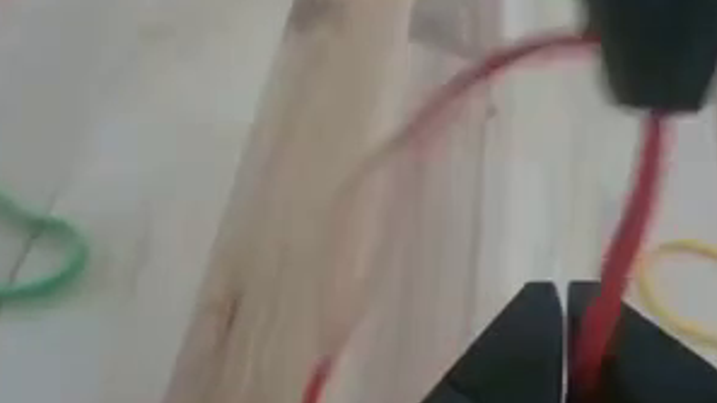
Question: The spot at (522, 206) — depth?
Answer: Around 0.263 m.

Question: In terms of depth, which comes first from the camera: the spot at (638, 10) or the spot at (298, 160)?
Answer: The spot at (638, 10) is nearer.

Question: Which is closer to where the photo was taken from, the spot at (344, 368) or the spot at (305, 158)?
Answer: The spot at (344, 368), it seems.

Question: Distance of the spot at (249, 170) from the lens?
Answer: It's roughly 0.250 m from the lens.

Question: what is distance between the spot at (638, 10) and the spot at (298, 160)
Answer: Around 0.182 m.

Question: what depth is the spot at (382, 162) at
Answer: 0.261 m.

